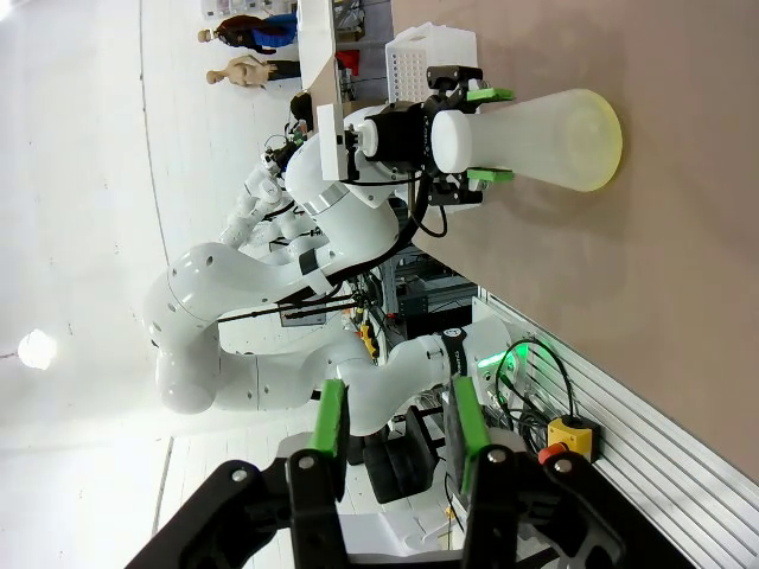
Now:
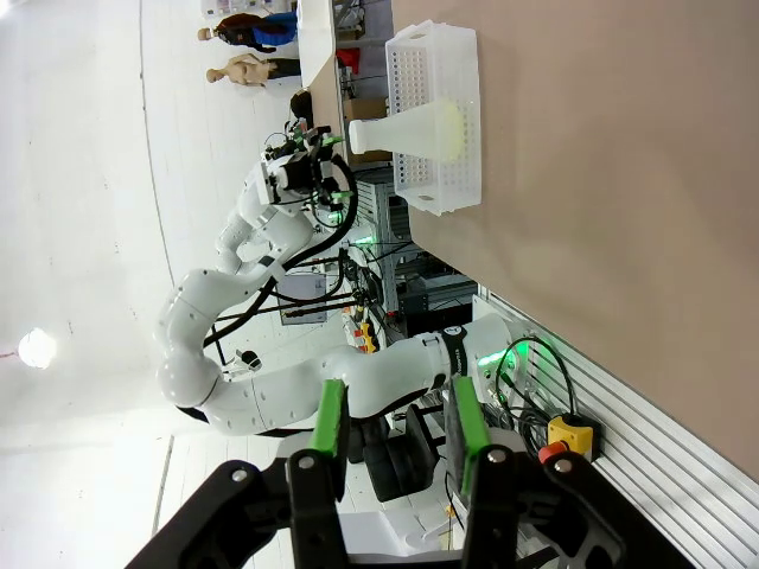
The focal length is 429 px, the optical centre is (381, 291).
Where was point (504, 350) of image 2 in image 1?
[504, 352]
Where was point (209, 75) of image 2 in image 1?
[209, 76]
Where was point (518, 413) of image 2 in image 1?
[518, 414]
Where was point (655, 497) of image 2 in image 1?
[654, 498]
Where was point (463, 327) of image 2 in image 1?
[462, 329]
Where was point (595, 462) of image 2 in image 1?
[595, 464]
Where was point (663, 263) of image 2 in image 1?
[662, 266]
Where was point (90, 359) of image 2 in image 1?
[90, 360]
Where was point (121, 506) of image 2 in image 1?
[121, 507]
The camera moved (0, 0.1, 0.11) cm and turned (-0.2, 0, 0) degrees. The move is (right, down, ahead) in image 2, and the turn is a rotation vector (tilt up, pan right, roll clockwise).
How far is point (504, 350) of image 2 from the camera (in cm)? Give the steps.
Same point in image 1: (504, 352)
Lens distortion: small
Corrected for the turn = (504, 352) rotated by (0.2, 0, 0) degrees = (504, 350)
Shift in x = 504 - 504 = 0 px, too small to triangulate
Depth ≈ 85.6 cm
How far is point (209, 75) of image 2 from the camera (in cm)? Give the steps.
Same point in image 1: (209, 76)
Lens distortion: too large to triangulate
Depth ≈ 336.4 cm
